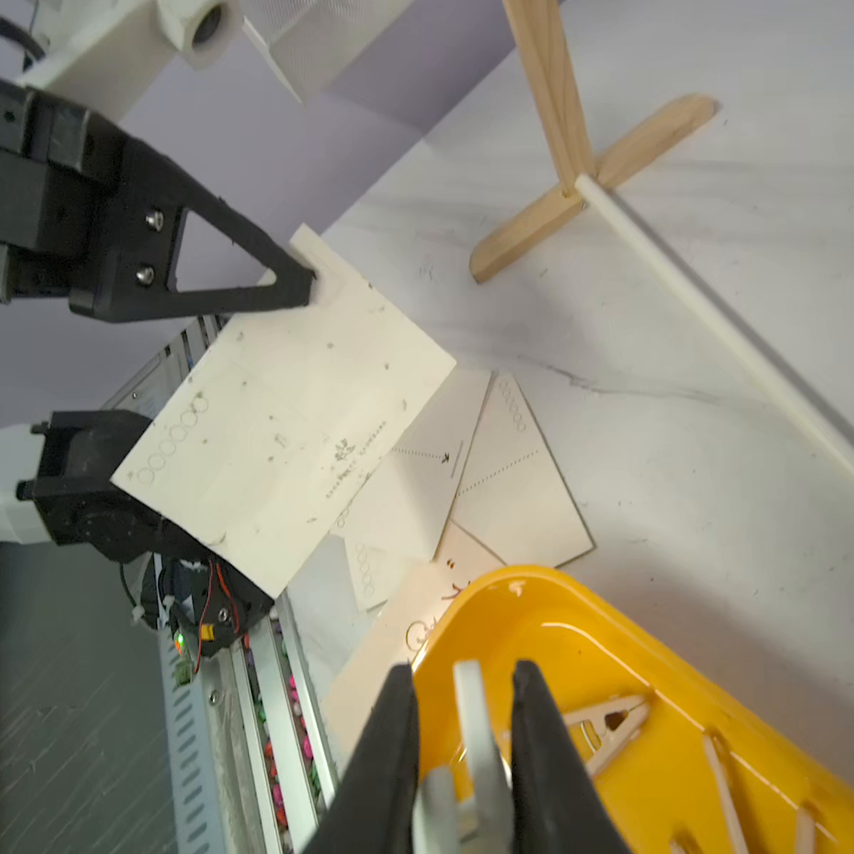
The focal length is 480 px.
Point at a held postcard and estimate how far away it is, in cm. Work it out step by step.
Location: (287, 436)
Endpoints: (194, 537), (381, 294)
Span in the image = √((381 − 194)² + (537 − 294)²) = 307 px
Real span ≈ 14.3 cm
Distance from the camera = focal length × real span / span in the image = 480 × 14.3 / 307 = 22.4 cm
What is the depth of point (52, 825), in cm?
38.2
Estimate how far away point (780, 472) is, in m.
0.260
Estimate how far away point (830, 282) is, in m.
0.289
